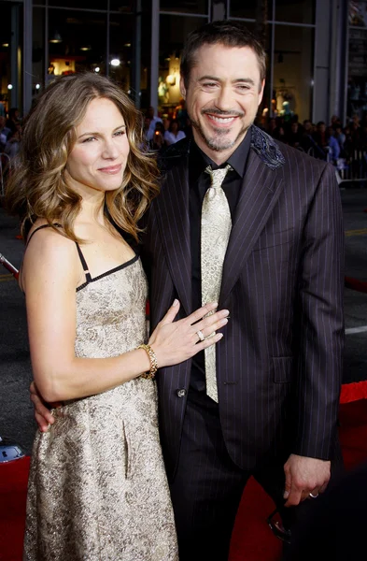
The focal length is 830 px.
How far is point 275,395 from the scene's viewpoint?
283 centimetres

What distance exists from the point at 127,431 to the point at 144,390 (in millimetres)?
161

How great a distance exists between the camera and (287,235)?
2723mm

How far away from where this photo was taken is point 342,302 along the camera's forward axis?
2758 mm

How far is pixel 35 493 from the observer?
267 cm

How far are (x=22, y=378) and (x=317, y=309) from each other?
13.6ft

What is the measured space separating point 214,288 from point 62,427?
682 mm

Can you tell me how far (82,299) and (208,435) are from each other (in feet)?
2.27

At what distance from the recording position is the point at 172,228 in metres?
2.83

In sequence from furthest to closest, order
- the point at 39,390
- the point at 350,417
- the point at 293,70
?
the point at 293,70 → the point at 350,417 → the point at 39,390

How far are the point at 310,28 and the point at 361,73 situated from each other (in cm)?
284

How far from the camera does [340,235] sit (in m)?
2.76

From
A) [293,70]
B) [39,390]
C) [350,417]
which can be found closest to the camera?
[39,390]

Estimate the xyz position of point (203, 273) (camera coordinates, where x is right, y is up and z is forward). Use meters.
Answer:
(0.07, 0.02, 2.80)

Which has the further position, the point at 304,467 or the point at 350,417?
the point at 350,417

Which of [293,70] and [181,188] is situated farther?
[293,70]

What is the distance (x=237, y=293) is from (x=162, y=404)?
1.47ft

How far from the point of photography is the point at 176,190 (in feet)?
9.50

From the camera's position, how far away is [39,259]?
2.49 meters

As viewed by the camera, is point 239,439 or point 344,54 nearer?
point 239,439

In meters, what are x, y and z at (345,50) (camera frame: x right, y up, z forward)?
(5.72, 8.12, 29.30)

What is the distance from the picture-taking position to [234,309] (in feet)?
9.11

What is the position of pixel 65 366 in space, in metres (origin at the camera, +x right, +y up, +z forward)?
(-0.35, -0.25, 2.47)
